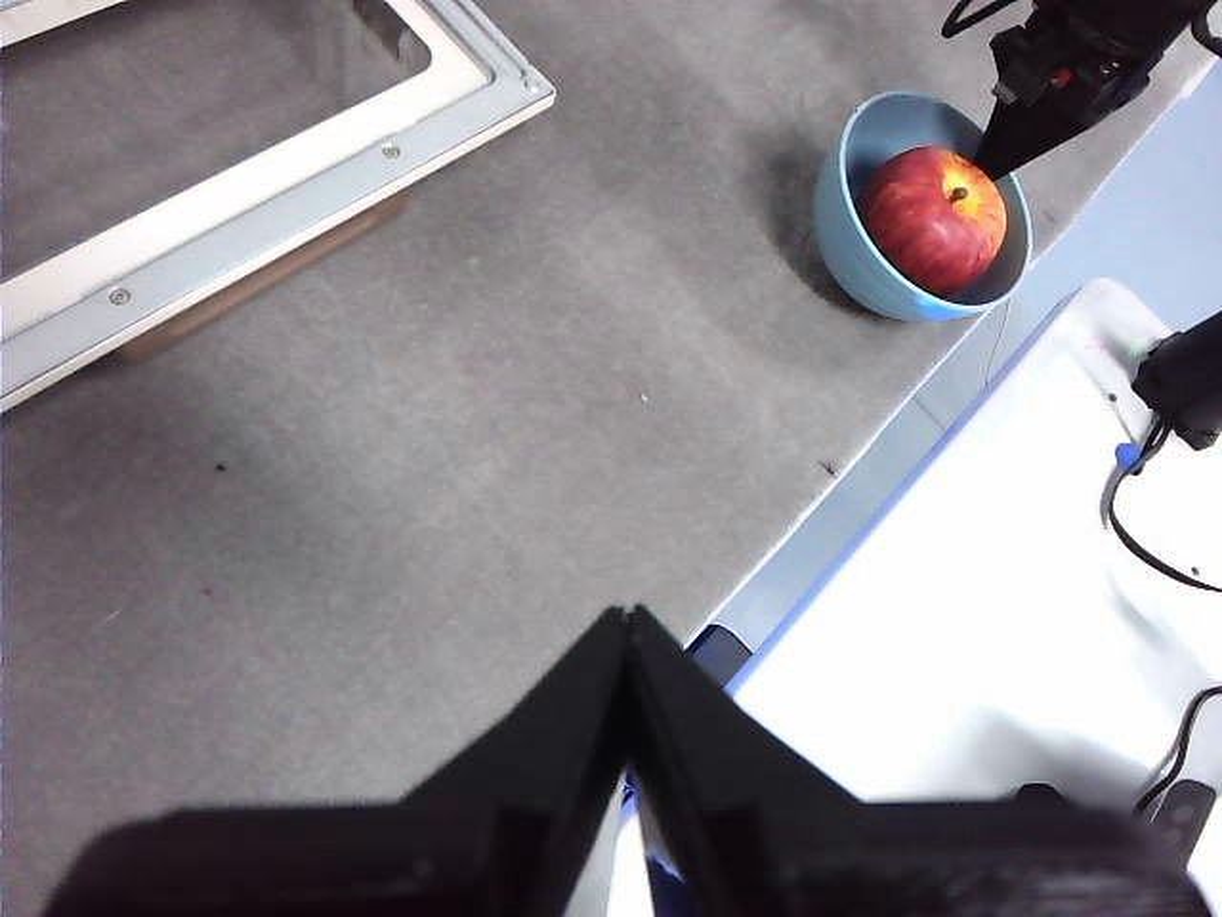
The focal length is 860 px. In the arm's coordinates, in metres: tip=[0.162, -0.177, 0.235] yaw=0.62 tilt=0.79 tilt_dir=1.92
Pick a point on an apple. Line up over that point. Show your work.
Apple: pixel (930, 211)
Spot straight below the gripper: (471, 751)
Gap right in the picture ≈ 0.199 m
Gap up in the picture ≈ 0.248 m
Picture right, in the arm's axes = (cos(yaw), sin(yaw)) = (cos(0.62), sin(0.62)) = (0.814, 0.581)
Picture up, in the arm's axes = (-sin(yaw), cos(yaw)) = (-0.581, 0.814)
Move = gap right × picture right + gap up × picture up = 0.199 × (0.814, 0.581) + 0.248 × (-0.581, 0.814) = (0.018, 0.317) m
New position = tip + move = (0.162, -0.177) + (0.018, 0.317) = (0.180, 0.140) m
Distance to move = √(0.018² + 0.317²) = 0.318 m
Lined up before moving (within 0.02 m)? 0.318 ≥ 0.02, so no
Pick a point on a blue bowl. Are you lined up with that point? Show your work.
Blue bowl: pixel (898, 123)
Spot straight below the gripper: (471, 751)
Gap right in the picture ≈ 0.201 m
Gap up in the picture ≈ 0.320 m
Picture right, in the arm's axes = (cos(yaw), sin(yaw)) = (cos(0.62), sin(0.62)) = (0.814, 0.581)
Picture up, in the arm's axes = (-sin(yaw), cos(yaw)) = (-0.581, 0.814)
Move = gap right × picture right + gap up × picture up = 0.201 × (0.814, 0.581) + 0.320 × (-0.581, 0.814) = (-0.022, 0.377) m
New position = tip + move = (0.162, -0.177) + (-0.022, 0.377) = (0.140, 0.200) m
Distance to move = √((-0.022)² + 0.377²) = 0.378 m
Lined up (within 0.02 m)? 0.378 ≥ 0.02, so no
